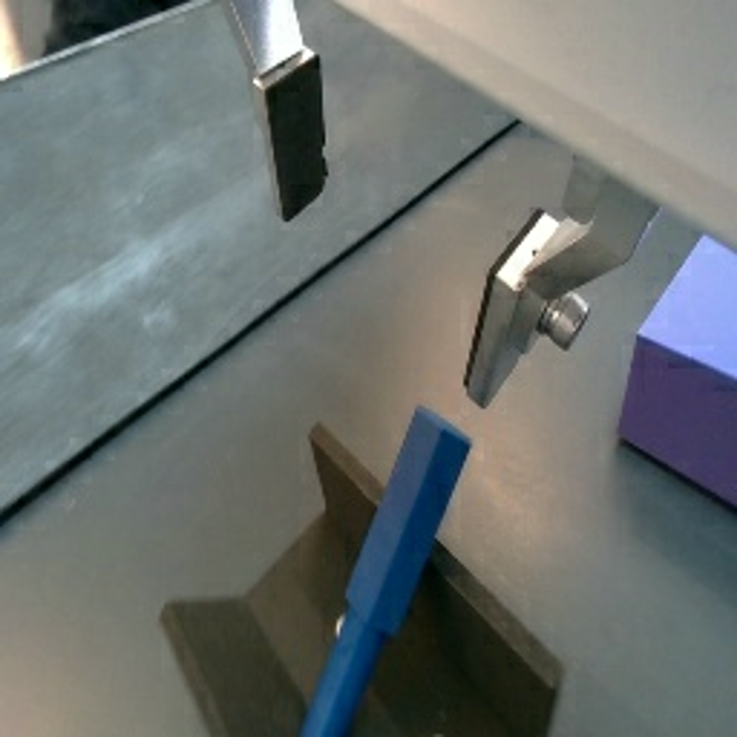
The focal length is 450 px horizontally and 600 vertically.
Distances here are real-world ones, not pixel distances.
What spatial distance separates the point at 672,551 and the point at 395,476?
13.8 cm

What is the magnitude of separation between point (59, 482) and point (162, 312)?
0.105m

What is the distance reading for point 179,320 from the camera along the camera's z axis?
0.323 metres

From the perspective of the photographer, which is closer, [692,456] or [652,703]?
[652,703]

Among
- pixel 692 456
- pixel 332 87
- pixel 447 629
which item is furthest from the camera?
pixel 332 87

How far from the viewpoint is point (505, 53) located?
67 mm

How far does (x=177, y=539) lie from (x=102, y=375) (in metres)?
0.113

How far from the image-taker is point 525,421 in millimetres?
251

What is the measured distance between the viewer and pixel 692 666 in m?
0.169

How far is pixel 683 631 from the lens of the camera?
0.577 ft

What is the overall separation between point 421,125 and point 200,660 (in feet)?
1.310

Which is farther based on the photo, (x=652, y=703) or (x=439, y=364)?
(x=439, y=364)

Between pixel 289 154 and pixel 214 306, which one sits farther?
pixel 214 306

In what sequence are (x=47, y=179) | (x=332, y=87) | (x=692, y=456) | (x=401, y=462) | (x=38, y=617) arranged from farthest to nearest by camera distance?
1. (x=332, y=87)
2. (x=47, y=179)
3. (x=38, y=617)
4. (x=692, y=456)
5. (x=401, y=462)

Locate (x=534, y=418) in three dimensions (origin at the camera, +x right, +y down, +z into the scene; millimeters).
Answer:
(97, 21, 251)

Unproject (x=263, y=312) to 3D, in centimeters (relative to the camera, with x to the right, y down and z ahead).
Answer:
(-7.5, -3.2, 34.6)

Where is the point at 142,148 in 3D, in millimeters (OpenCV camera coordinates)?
(-166, -126, 339)

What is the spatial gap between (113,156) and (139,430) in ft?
0.513

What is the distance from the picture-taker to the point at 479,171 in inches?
17.64

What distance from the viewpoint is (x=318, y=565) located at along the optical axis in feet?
0.693

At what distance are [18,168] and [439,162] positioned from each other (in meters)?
0.343

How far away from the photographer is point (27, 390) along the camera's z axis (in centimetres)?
28.1

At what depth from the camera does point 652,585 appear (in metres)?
0.188
